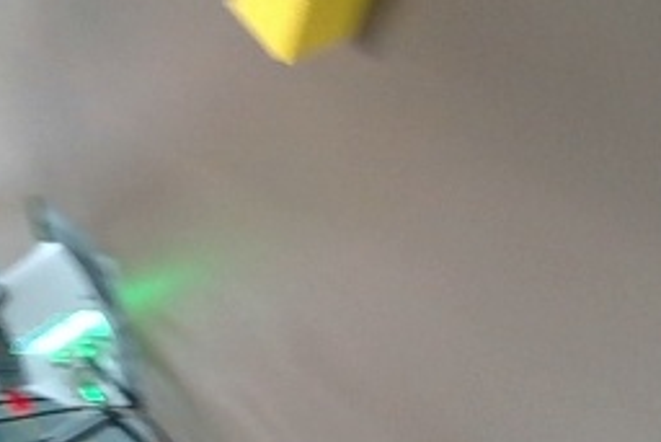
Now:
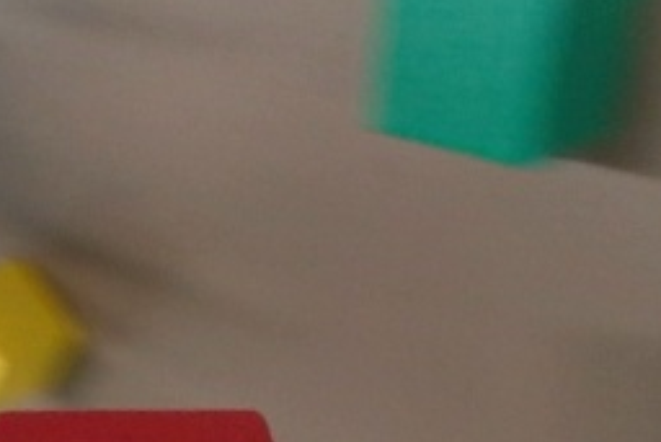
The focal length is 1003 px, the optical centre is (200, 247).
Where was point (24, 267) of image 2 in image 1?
out of view
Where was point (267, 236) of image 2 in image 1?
out of view
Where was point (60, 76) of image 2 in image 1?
out of view
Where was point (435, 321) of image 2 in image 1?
out of view
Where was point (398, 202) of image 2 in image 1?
out of view
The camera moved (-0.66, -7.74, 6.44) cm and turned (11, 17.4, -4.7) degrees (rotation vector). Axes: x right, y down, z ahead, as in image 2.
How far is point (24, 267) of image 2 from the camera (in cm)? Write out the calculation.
Match in image 1: out of view, so can't triangulate
Estimated depth ≈ 47.8 cm
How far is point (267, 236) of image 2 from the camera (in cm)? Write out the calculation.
Match in image 1: out of view, so can't triangulate
Estimated depth ≈ 37.1 cm
